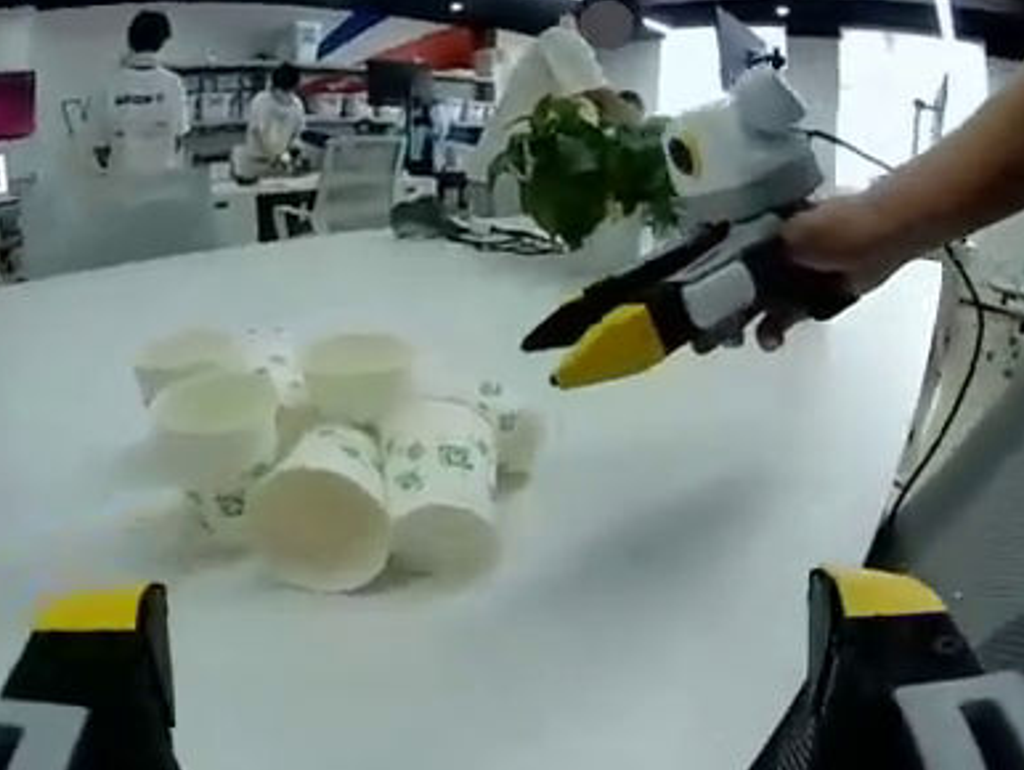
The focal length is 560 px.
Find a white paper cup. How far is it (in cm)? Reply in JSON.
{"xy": [354, 370], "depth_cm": 32.4}
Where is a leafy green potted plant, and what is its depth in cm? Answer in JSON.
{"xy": [590, 176], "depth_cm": 84.1}
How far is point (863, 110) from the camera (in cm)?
436.0
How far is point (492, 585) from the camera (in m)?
0.27
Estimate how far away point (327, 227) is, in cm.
245.3
